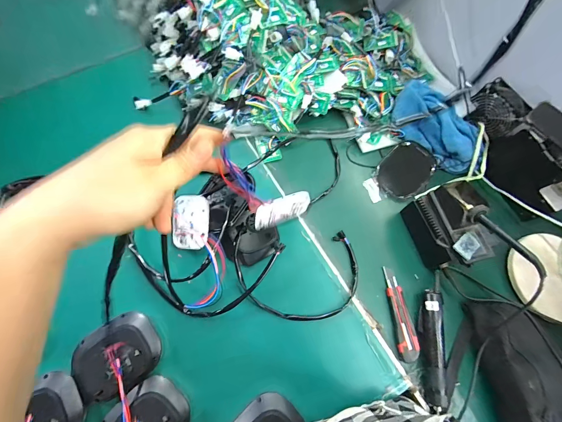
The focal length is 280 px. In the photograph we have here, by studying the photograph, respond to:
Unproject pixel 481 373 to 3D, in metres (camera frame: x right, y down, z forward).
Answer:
(0.379, 0.307, 0.527)

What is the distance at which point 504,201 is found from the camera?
64.5cm

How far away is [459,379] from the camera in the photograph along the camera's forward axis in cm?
53.0

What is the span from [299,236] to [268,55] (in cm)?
41.3

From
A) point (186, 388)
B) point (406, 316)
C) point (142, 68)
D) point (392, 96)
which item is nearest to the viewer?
point (186, 388)

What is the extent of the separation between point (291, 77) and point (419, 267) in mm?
518

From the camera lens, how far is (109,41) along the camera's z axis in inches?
31.34

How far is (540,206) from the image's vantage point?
1.964 ft

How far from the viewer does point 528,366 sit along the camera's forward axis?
0.485 meters

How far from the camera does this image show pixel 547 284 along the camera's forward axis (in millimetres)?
591

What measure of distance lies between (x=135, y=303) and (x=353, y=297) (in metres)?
0.435

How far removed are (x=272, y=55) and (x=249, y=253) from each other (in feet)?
1.501

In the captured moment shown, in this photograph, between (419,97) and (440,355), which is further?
(419,97)

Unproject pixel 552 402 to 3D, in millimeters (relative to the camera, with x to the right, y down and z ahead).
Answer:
(458, 322, 470)

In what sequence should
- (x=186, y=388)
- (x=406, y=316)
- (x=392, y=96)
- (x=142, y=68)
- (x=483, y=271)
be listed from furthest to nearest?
(x=142, y=68)
(x=392, y=96)
(x=483, y=271)
(x=406, y=316)
(x=186, y=388)

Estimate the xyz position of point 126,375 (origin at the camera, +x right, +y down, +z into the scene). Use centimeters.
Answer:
(-26.1, 27.6, 47.0)

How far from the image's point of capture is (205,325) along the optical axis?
557 mm

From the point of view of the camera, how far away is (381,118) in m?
0.687

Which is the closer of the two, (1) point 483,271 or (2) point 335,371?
(2) point 335,371

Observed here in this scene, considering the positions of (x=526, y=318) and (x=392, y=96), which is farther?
(x=392, y=96)

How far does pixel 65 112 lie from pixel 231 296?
0.734 metres

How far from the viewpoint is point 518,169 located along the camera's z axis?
2.036 ft

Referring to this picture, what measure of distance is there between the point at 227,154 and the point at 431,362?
0.604 meters
